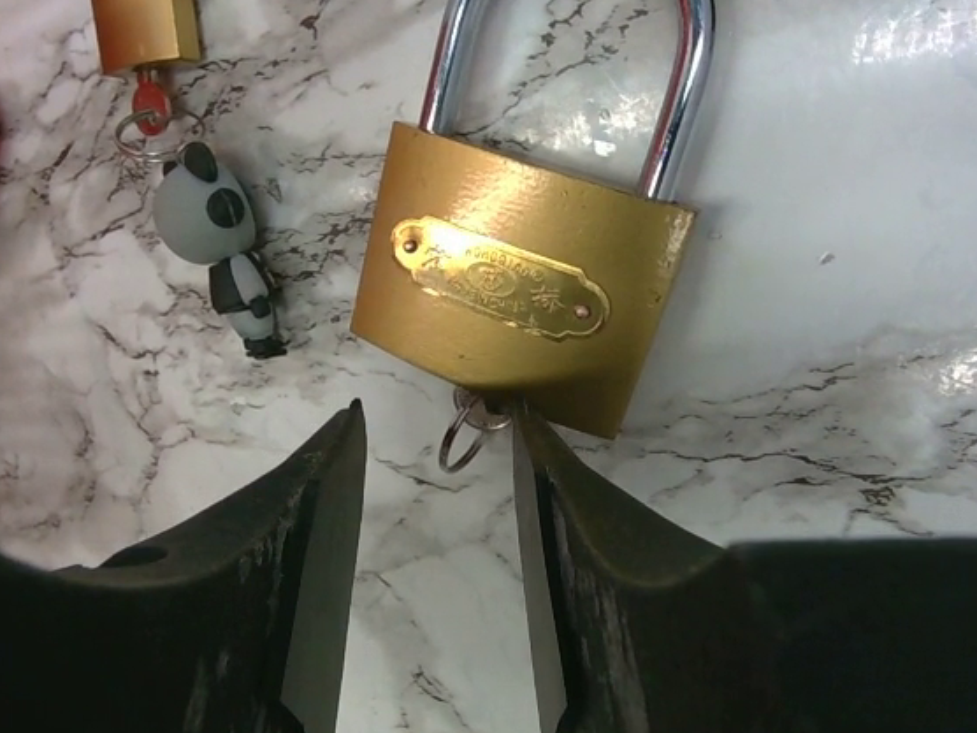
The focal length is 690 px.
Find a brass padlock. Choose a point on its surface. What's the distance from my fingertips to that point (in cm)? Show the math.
Where the fingertips would meet: at (438, 429), depth: about 14.9 cm
Brass padlock: at (519, 276), depth: about 14.0 cm
Forward = object depth - fingertip depth = 14.0 - 14.9 = -0.9 cm
Right of the fingertips: about 1.7 cm
Down from the fingertips: about -3.2 cm
Total distance = sqrt(forward^2 + right^2 + down^2) = sqrt((-0.9)^2 + 1.7^2 + (-3.2)^2) = 3.7 cm
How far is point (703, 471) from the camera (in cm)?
15.3
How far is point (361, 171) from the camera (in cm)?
17.1
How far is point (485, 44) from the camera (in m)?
0.149
